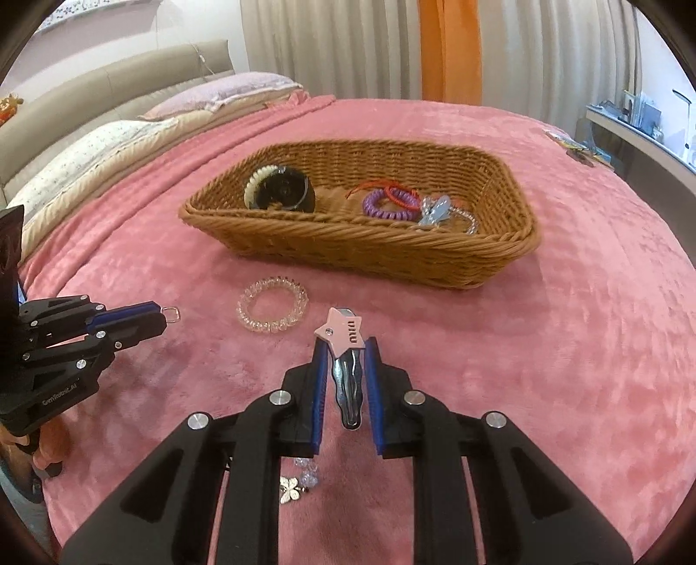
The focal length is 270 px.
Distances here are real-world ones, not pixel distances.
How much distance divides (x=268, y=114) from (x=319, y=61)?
1.151 m

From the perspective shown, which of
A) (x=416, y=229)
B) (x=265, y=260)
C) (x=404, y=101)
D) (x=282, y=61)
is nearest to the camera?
(x=416, y=229)

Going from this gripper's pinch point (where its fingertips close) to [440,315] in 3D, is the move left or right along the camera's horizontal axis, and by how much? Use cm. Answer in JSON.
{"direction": "right", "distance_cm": 6.2}

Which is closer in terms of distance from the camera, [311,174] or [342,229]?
[342,229]

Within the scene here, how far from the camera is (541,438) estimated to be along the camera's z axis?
0.099m

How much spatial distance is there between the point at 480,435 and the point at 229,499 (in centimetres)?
7.0

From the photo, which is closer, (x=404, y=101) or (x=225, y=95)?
(x=225, y=95)

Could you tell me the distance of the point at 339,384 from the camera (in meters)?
0.112

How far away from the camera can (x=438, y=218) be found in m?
0.216

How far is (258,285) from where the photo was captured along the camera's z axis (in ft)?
0.673

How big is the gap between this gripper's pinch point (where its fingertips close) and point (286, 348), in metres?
0.054

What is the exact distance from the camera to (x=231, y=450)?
2.57 inches

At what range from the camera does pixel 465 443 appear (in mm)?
63

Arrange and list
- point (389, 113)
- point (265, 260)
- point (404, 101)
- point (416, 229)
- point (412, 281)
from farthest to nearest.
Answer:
1. point (404, 101)
2. point (389, 113)
3. point (265, 260)
4. point (412, 281)
5. point (416, 229)

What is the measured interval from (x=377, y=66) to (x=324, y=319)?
77.41 inches

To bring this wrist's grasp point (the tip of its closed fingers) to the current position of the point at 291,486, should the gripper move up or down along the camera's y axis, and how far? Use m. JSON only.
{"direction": "down", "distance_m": 0.063}

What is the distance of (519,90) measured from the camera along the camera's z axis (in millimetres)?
1169

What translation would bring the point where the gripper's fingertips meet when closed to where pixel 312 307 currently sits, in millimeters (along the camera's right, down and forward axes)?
(-25, -19, 58)

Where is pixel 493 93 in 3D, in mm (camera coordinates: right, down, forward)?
(995, -1289, 1279)

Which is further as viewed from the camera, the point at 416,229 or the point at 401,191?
the point at 401,191

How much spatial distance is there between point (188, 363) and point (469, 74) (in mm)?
2020

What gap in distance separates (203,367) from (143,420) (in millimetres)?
64

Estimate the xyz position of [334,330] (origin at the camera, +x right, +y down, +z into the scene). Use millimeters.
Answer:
(-6, 22, 123)

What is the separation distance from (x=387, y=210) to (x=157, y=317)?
0.200 m

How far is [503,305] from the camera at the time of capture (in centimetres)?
17.0

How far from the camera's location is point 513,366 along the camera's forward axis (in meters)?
0.135

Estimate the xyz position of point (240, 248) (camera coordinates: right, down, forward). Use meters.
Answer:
(-0.095, -0.030, 0.226)
